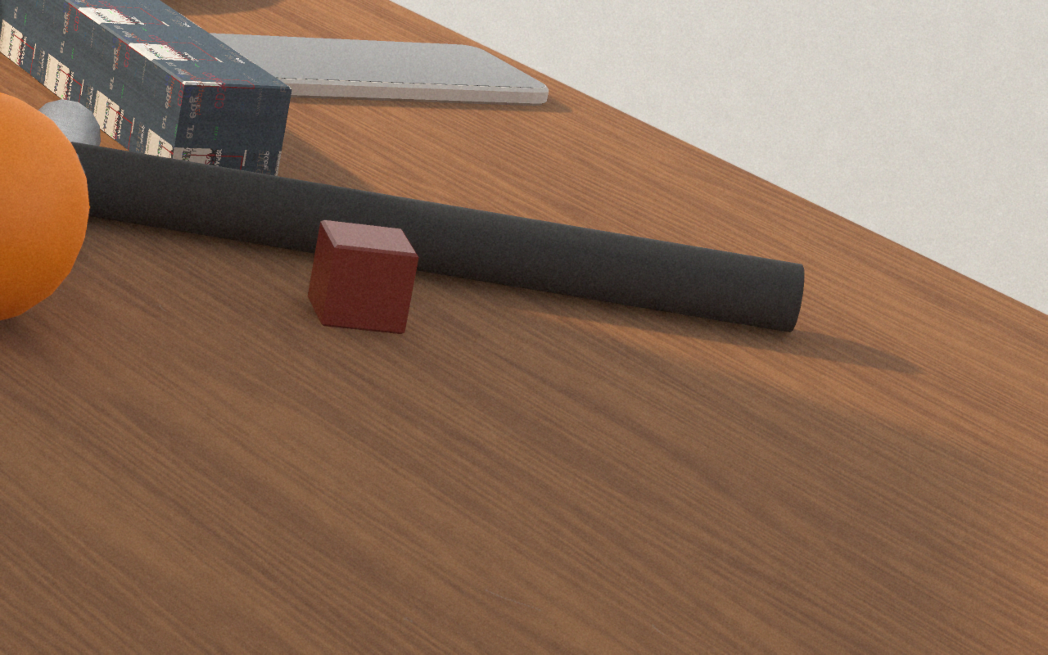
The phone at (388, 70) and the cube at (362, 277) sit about 35 centimetres from each other.
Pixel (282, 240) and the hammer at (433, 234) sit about 5 centimetres from each other.
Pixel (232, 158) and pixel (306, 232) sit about 9 centimetres from each other.
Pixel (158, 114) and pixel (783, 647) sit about 43 centimetres from each other.
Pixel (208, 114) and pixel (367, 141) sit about 13 centimetres from each other.
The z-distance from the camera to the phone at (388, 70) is 145 centimetres.
